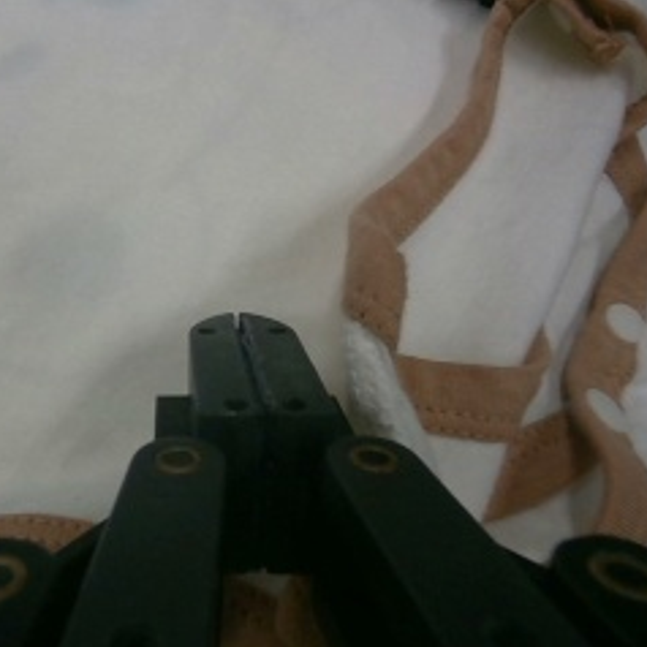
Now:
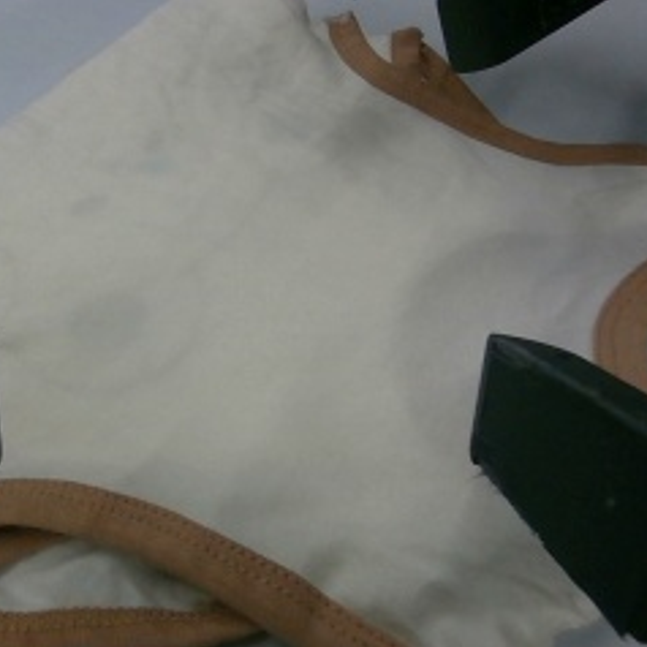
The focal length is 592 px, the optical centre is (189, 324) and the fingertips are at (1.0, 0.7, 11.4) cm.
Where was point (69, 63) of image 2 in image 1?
out of view
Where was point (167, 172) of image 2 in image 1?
[135, 4]
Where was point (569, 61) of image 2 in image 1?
out of view
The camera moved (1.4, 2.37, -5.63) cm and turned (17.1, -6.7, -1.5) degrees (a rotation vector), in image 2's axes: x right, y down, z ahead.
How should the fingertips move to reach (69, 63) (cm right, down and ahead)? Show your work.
Same point in image 1: out of view, so can't triangulate
Depth by eye ≈ 26.2 cm
Right of the camera = (x - centre x) * depth / focal length = (69 - 189) * 26.2 / 592 = -5.3 cm
Down from the camera = (y - centre y) * depth / focal length = (63 - 324) * 26.2 / 592 = -11.6 cm
Offset = (right, down, depth) - fingertips = (-5.3, -11.6, 26.2) - (1.0, 0.7, 11.4) = (-6.3, -12.3, 14.8) cm
Would closing now pinch that exact spot? no
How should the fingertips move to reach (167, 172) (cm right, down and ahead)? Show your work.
Same point in image 1: (135, 4)
Lens distortion: small
With the camera's turn undone = (135, 4) rotated by (-17.1, 6.7, 1.5) degrees = (212, 206)
Disparity in x = 212 - 167 = 45 px
Pixels from centre = 212 - 189 = 23 px
Depth = (focal length * move right - pixels from centre * move ahead) / disparity = (592 * 1.4 - 23 * (-5.63)) / 45 = (828.8 - (-129.49)) / 45 = 958.29 / 45 = 21.3 cm
Right of the camera = (x - centre x) * depth / focal length = (167 - 189) * 21.3 / 592 = -0.8 cm
Down from the camera = (y - centre y) * depth / focal length = (172 - 324) * 21.3 / 592 = -5.5 cm
Offset = (right, down, depth) - fingertips = (-0.8, -5.5, 21.3) - (1.0, 0.7, 11.4) = (-1.8, -6.2, 9.9) cm
Would closing now pinch that exact spot? no
